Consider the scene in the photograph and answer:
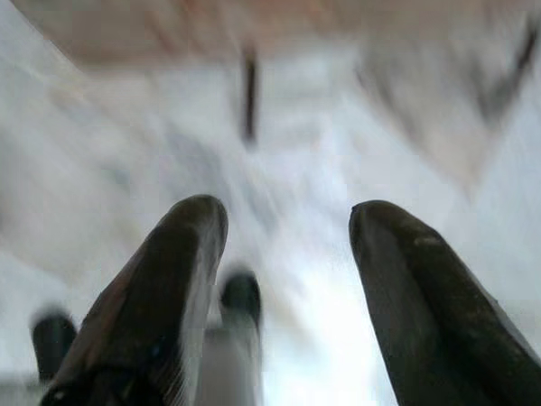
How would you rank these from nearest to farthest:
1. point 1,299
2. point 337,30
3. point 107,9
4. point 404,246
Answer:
point 404,246
point 107,9
point 337,30
point 1,299

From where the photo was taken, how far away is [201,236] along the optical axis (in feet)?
0.246

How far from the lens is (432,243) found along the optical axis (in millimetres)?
71

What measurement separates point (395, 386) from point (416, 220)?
0.035 meters

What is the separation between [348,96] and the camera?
2.241 feet

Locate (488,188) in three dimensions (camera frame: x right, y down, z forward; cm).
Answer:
(41.4, -2.8, 68.1)

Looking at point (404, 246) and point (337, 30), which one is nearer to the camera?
point (404, 246)

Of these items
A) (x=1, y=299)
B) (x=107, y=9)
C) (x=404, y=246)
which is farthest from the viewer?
(x=1, y=299)

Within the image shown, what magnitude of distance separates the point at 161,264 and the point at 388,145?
0.671 m

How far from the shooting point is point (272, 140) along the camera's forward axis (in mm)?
672

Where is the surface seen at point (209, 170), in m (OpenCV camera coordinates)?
(-0.113, -0.060, 0.666)

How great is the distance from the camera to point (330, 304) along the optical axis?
2.146 feet

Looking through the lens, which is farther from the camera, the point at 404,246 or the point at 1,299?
the point at 1,299

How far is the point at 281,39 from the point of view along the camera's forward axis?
40.1 cm

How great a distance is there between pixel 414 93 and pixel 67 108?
65.7cm

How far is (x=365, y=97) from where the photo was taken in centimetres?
68.4

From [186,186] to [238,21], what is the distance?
361 mm

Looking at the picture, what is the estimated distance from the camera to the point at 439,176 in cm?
67.9

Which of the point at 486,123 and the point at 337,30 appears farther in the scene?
the point at 486,123

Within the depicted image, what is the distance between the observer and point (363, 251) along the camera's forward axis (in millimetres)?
94

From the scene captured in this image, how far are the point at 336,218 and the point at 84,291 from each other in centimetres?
46.9

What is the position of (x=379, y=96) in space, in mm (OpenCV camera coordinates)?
(209, -205, 685)

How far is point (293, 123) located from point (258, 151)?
3.29 inches
